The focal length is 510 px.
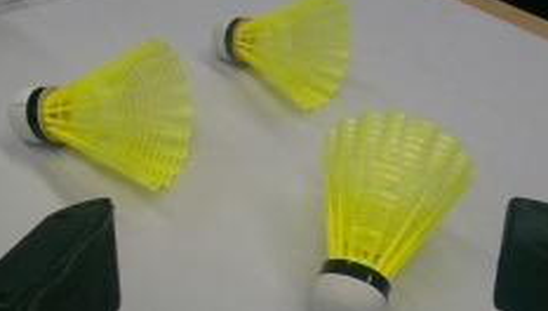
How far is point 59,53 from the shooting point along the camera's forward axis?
314 millimetres

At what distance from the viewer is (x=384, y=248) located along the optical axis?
0.603 ft

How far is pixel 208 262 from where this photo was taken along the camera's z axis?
206 millimetres

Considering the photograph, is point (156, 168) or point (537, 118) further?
point (537, 118)

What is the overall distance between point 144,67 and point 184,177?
54mm

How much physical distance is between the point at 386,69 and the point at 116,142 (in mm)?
198

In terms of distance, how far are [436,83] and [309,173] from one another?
0.451 feet

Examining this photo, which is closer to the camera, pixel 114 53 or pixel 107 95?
pixel 107 95

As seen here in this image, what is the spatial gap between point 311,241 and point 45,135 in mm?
131

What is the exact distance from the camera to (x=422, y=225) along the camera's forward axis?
0.624ft

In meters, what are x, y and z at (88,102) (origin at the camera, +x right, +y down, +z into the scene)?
(-0.081, -0.023, 0.222)

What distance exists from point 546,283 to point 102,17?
337 mm

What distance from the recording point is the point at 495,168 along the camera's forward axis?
28.1 cm

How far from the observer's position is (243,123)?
28.2cm

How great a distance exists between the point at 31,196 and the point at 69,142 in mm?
29

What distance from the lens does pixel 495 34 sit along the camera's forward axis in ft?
1.368

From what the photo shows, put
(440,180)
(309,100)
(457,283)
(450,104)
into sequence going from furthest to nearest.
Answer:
(450,104), (309,100), (457,283), (440,180)

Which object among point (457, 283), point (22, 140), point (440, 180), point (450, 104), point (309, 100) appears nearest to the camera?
point (440, 180)

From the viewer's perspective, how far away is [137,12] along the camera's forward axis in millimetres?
366

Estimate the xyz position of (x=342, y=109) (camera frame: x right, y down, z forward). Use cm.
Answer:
(4.0, -2.7, 30.6)

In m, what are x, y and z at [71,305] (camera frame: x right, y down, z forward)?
(-0.029, 0.021, 0.070)

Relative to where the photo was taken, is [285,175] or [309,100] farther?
[309,100]

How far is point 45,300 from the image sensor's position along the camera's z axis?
0.205ft
